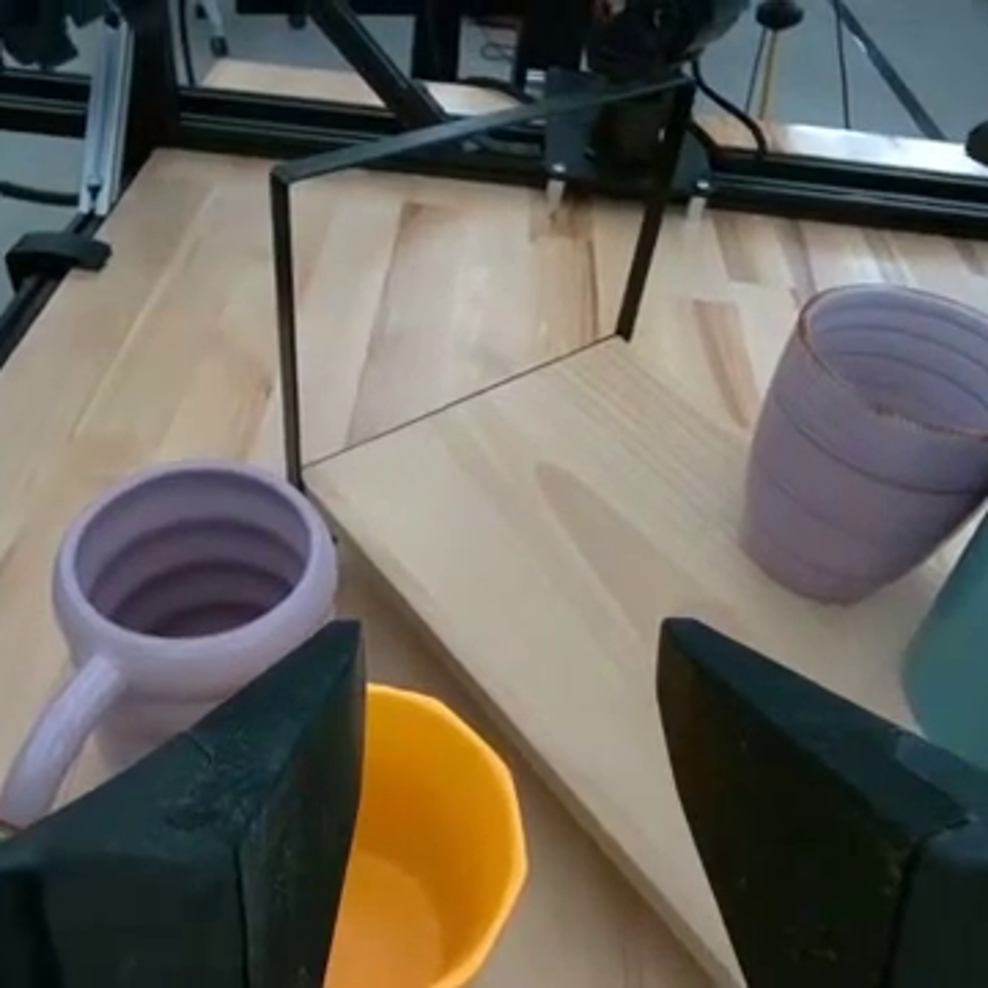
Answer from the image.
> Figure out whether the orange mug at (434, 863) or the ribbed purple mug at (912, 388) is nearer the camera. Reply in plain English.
From the camera's viewpoint, the closer of the ribbed purple mug at (912, 388) and the orange mug at (434, 863) is the orange mug.
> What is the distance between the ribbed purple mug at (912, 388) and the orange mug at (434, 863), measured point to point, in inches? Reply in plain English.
The ribbed purple mug at (912, 388) and the orange mug at (434, 863) are 10.0 inches apart.
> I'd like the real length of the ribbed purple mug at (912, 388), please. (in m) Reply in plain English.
Tip to tip, the ribbed purple mug at (912, 388) measures about 0.122 meters.
